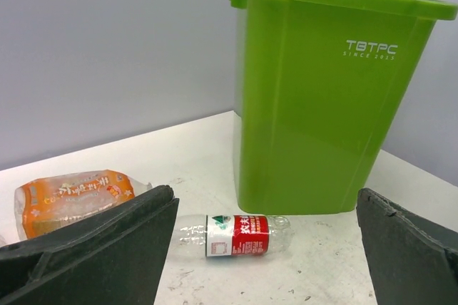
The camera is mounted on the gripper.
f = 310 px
If the camera turned toward the lime-green bin near <332, 36> and badly overshot, from which edge of the view would the lime-green bin near <332, 36> leave, left or right?
left
If the crushed orange-labelled bottle near <57, 200> must leave the photo by the nearest side, which way does it travel, right or left?
left
